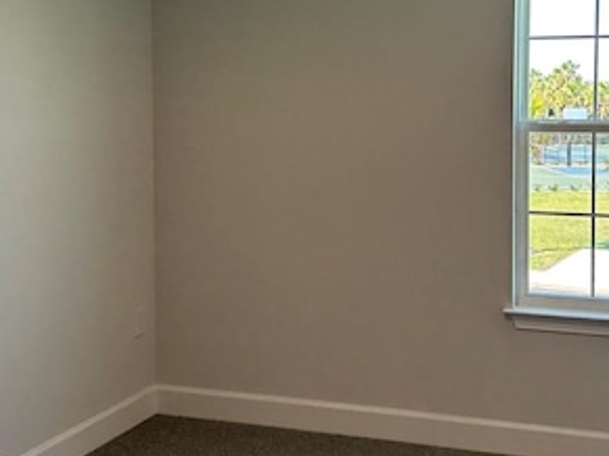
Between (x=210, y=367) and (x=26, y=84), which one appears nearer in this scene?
(x=26, y=84)

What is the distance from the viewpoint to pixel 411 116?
12.0 feet

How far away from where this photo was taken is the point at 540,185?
3558 mm

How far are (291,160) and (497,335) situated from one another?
111 centimetres

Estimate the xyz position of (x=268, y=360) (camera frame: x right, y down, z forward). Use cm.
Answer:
(-15, 57, 403)

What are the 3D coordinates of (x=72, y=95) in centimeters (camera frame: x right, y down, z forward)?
(-90, -52, 357)

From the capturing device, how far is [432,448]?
3.75 metres

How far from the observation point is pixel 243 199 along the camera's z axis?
397 cm

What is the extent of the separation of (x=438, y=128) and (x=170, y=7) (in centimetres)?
131

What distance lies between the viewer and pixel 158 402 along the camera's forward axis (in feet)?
13.9

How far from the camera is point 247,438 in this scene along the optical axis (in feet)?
12.8

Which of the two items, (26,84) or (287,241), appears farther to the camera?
(287,241)

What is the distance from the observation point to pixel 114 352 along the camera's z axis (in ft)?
12.9

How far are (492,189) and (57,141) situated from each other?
1.69 meters

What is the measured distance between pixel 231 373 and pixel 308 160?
3.33 ft

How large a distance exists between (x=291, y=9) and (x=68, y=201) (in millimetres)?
1197

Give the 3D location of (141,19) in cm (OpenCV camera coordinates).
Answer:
(-71, -91, 394)

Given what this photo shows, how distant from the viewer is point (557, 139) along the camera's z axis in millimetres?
3503

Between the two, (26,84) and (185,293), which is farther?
(185,293)

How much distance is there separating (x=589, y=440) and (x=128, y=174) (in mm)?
2168

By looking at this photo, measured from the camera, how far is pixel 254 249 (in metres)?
3.98
